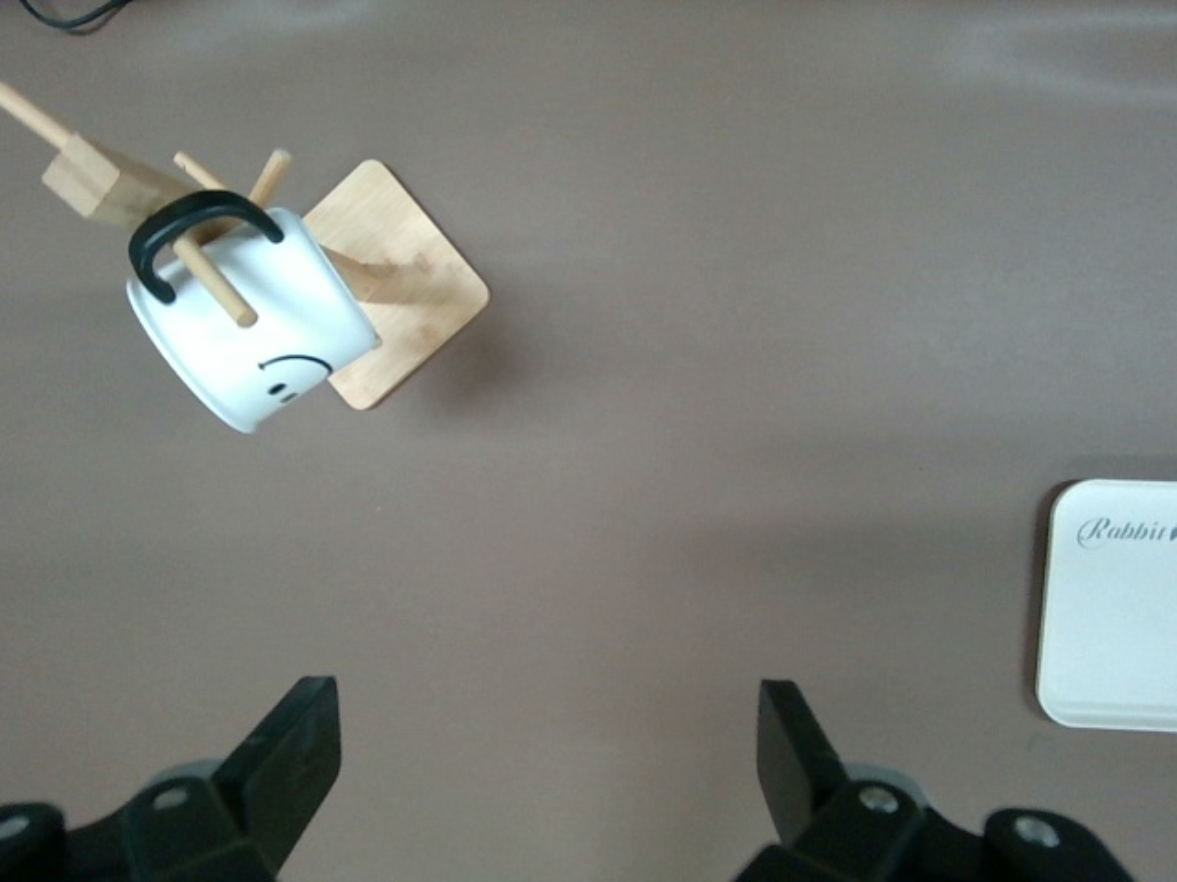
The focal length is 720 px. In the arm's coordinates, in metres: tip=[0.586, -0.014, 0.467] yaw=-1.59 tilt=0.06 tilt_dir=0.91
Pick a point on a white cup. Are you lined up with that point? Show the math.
White cup: at (247, 372)
Spot straight below the gripper: (609, 490)
Offset right in the image ~ -0.167 m
Offset up in the image ~ 0.093 m
Image right, in the arm's axes = (cos(yaw), sin(yaw)) = (cos(-1.59), sin(-1.59)) = (-0.019, -1.000)
Image up, in the arm's axes = (-sin(yaw), cos(yaw)) = (1.000, -0.019)
Move = offset right * image right + offset up * image up = -0.167 * (-0.019, -1.000) + 0.093 * (1.000, -0.019) = (0.096, 0.165) m
Target = tip + move = (0.586, -0.014) + (0.096, 0.165) = (0.682, 0.151) m
Length of the move = sqrt(0.096**2 + 0.165**2) = 0.191 m
Lined up (within 0.02 m)? 0.191 >= 0.02, so no
